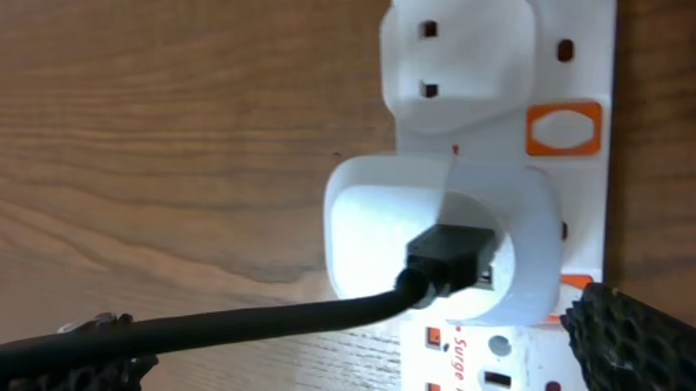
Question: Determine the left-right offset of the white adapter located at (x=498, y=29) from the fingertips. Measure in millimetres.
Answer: Roughly 49 millimetres right.

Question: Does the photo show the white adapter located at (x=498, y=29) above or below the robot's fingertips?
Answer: In the photo, the white adapter located at (x=498, y=29) is above the robot's fingertips.

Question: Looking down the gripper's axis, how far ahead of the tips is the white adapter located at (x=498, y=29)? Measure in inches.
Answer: Around 2.7 inches to go.

